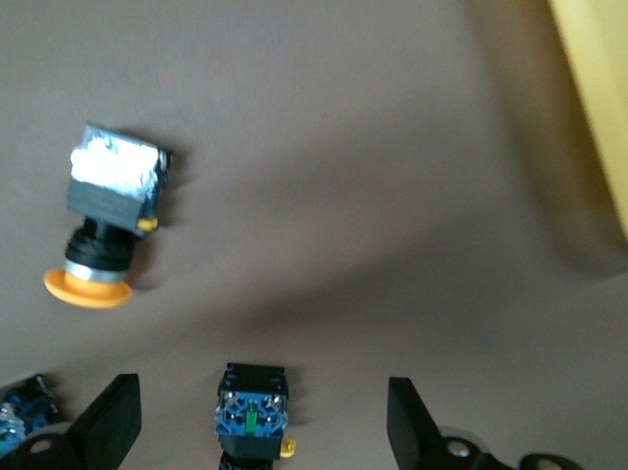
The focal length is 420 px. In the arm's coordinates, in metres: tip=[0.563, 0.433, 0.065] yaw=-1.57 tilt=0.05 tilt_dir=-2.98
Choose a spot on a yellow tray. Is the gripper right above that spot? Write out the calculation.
Yellow tray: pixel (604, 63)
Where the gripper would land: (273, 320)
Gap right in the image: about 0.144 m
Gap up in the image: about 0.127 m
Image right, in the arm's axes = (cos(yaw), sin(yaw)) = (cos(-1.57), sin(-1.57)) = (0.001, -1.000)
Image up, in the arm's axes = (-sin(yaw), cos(yaw)) = (1.000, 0.001)
Move = gap right * image right + gap up * image up = 0.144 * (0.001, -1.000) + 0.127 * (1.000, 0.001) = (0.127, -0.144) m
Goal = tip + move = (0.563, 0.433) + (0.127, -0.144) = (0.690, 0.289) m
Distance to move = sqrt(0.127^2 + (-0.144)^2) = 0.192 m
Lined up (within 0.02 m)? 0.192 >= 0.02, so no
